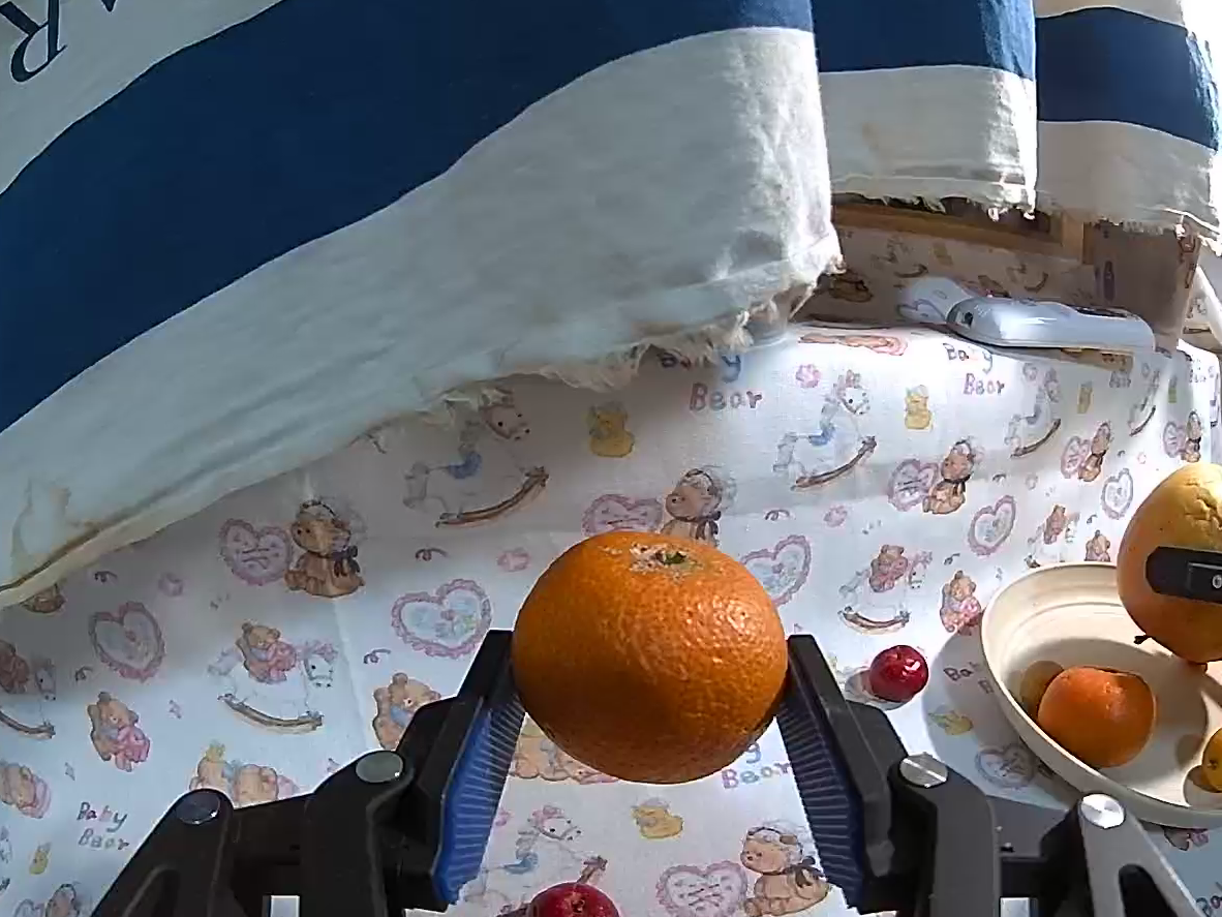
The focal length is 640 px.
How distant is the orange at (649, 648) from the plate at (1063, 615)?
=> ~29.6 cm
Planning a pinch grasp: is the orange at (649, 648) narrower than the 2 cm finger gap? True or false?
=> False
What's the depth to the large yellow fruit at (1172, 620)?
=> ~19.1 cm
